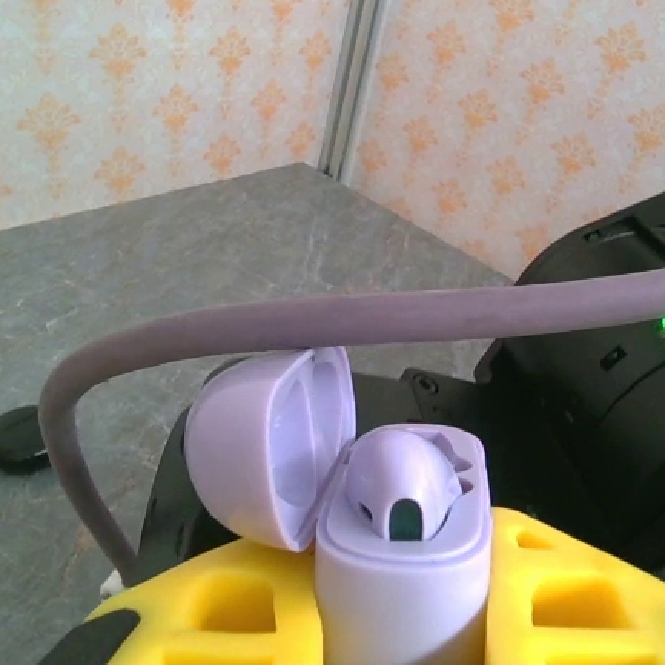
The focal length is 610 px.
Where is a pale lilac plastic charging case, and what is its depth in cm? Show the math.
Pixel: (272, 450)
Endpoints: (217, 518), (490, 518)
Apparent span = 490 − 217 = 273 px
Physical span ≈ 3.1 cm
Distance from the camera = focal length × physical span / apparent span = 610 × 3.1 / 273 = 6.9 cm
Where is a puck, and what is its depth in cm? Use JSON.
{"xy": [13, 436], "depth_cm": 37.9}
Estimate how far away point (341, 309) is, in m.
0.081
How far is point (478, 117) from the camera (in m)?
0.784
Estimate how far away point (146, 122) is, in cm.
65.7
